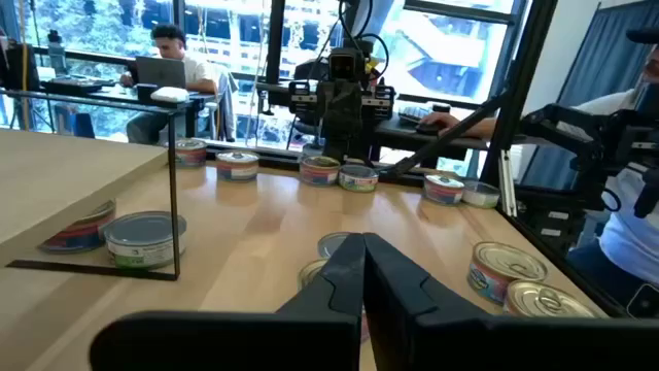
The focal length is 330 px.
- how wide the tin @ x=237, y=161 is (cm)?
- Approximately 7.9 centimeters
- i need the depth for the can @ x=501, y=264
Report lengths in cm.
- Approximately 39.8 centimeters
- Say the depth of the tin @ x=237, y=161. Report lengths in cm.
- Approximately 64.6 centimeters
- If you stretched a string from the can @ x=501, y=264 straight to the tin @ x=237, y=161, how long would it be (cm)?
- Approximately 48.2 centimeters
